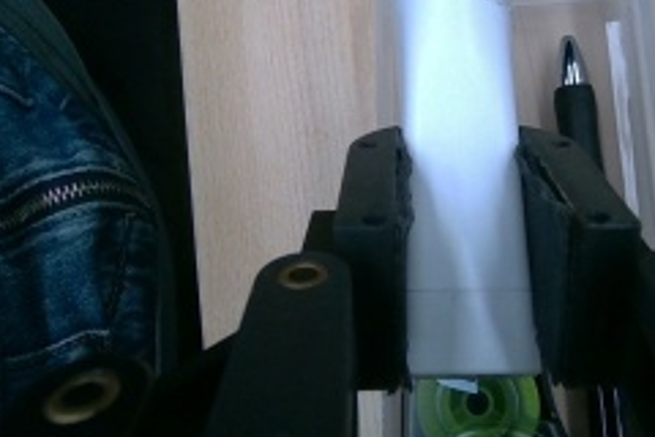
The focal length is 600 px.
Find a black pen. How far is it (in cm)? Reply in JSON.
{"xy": [574, 96], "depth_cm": 17.0}
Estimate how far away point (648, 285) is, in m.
0.068
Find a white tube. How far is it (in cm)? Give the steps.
Location: (454, 80)
Opposite edges: (405, 134), (517, 129)
Size in the image = √((517 − 405)² + (134 − 129)²) = 112 px
Physical size ≈ 1.9 cm
Distance from the camera = focal length × physical size ÷ size in the image = 600 × 1.9 ÷ 112 = 10.2 cm
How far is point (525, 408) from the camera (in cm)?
14.7
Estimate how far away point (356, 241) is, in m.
0.073
